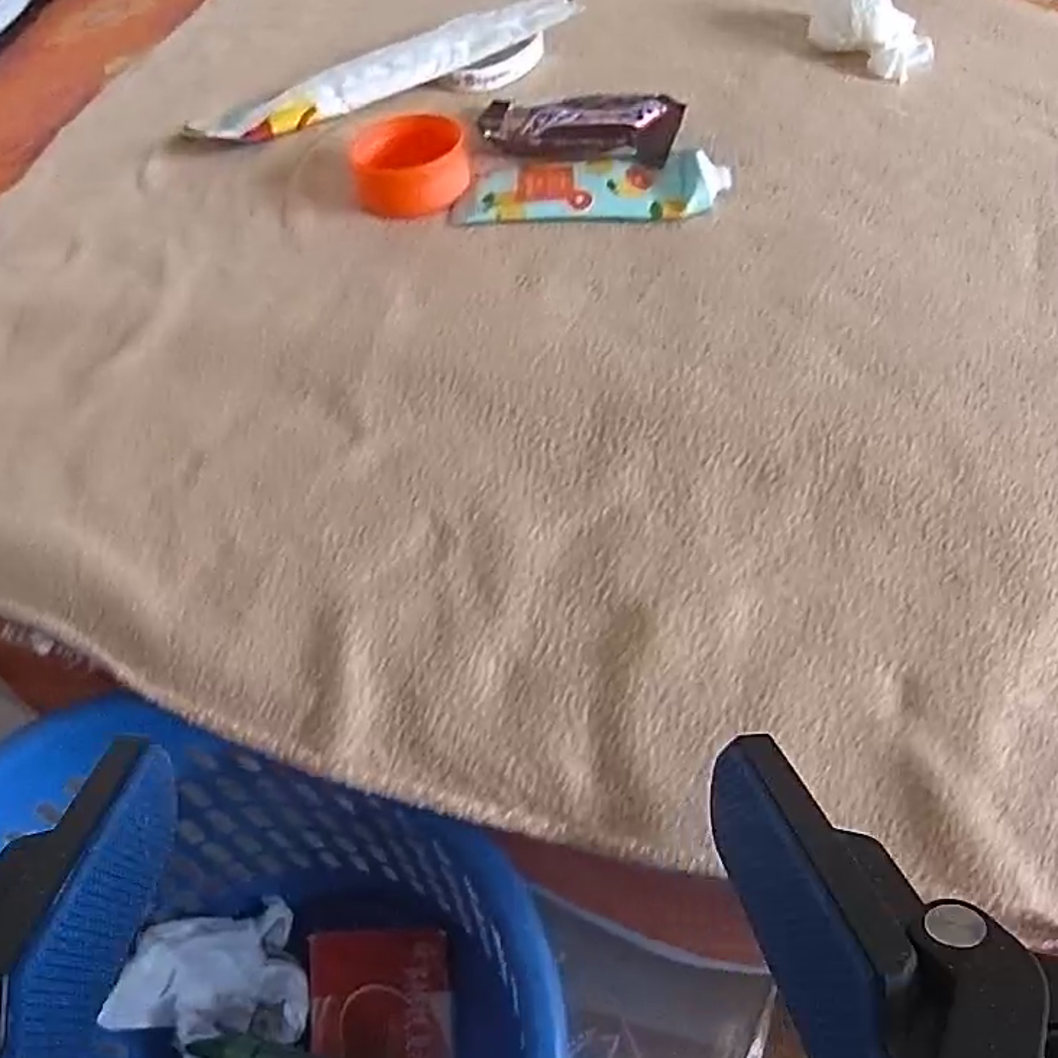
1. What's the actual width across the orange cap near [410, 162]?
a: 8 centimetres b: 14 centimetres c: 23 centimetres d: 5 centimetres
d
2. which one closer to camera, the teal wrapper near [591, 190] or the long white wrapper near [382, 68]?
a: the long white wrapper b: the teal wrapper
b
3. how far between the crumpled tissue near [869, 26] and the orange cap near [410, 162]
a: 23 centimetres b: 3 centimetres c: 12 centimetres d: 6 centimetres
a
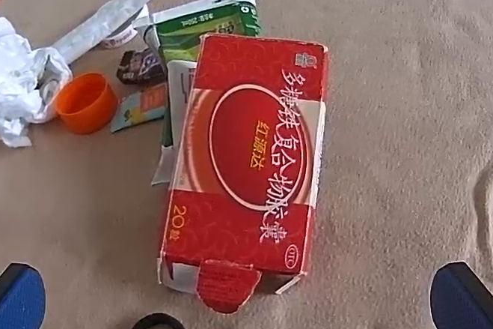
4. What's the actual width across the red box near [248, 152]?
a: 13 centimetres b: 7 centimetres
b
5. how far between the red box near [248, 152] and the tan blanket near [473, 122]
a: 15 centimetres b: 32 centimetres
a
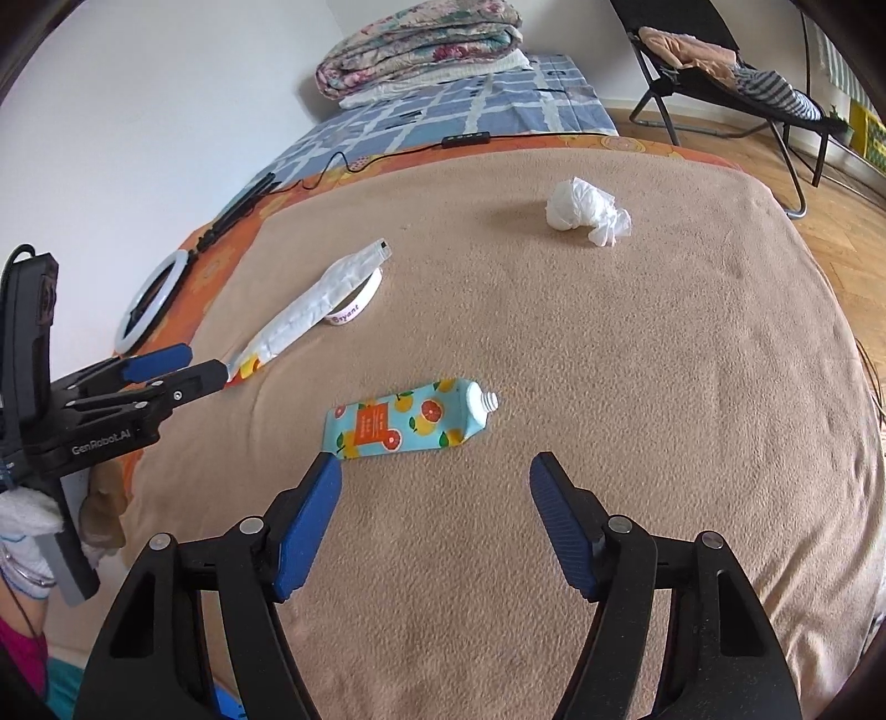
6. What's the actual width across the flattened fruit-print tube near [407, 421]?
a: 12 centimetres b: 24 centimetres c: 3 centimetres d: 6 centimetres
c
7. how far between the tan blanket near [637, 333] and the flattened fruit-print tube near [407, 421]
a: 14 centimetres b: 7 centimetres c: 3 centimetres
a
